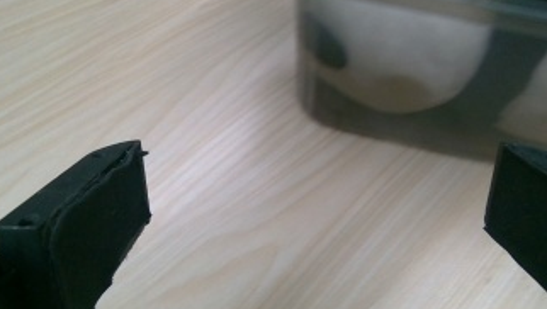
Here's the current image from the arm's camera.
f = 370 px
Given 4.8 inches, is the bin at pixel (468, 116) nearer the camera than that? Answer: nope
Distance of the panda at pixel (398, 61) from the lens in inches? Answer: around 7.1 inches
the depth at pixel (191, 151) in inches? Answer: around 9.6 inches
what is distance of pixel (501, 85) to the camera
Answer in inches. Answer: around 7.0 inches
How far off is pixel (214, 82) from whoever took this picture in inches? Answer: around 10.6 inches
